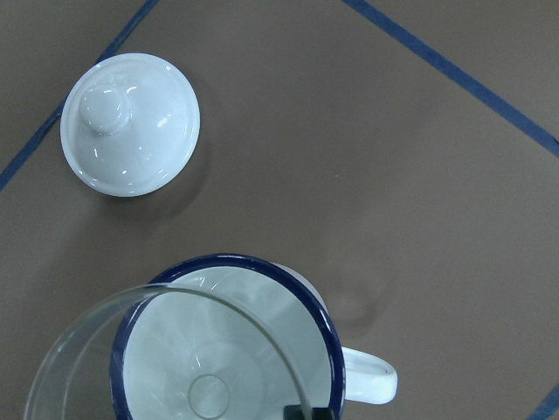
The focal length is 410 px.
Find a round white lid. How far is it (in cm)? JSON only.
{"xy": [131, 120], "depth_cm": 27.7}
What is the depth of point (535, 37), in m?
0.276
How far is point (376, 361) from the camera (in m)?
0.232
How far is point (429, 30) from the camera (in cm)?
28.7
